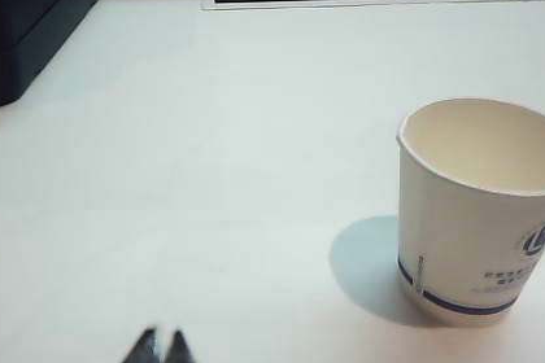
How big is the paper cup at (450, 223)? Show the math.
Real size: about 10.0 cm
Endpoints: (407, 294), (523, 108)
Apparent size = sqrt((523 - 407)^2 + (294 - 108)^2) = 219 px
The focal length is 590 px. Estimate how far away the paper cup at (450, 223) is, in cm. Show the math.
Distance = focal length * real size / apparent size = 590 * 10.0 / 219 = 26.9 cm
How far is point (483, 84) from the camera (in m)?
0.46
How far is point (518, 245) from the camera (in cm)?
23.2
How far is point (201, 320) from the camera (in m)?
0.27
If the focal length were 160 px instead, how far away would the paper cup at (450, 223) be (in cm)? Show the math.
Distance = focal length * real size / apparent size = 160 * 10.0 / 219 = 7.3 cm
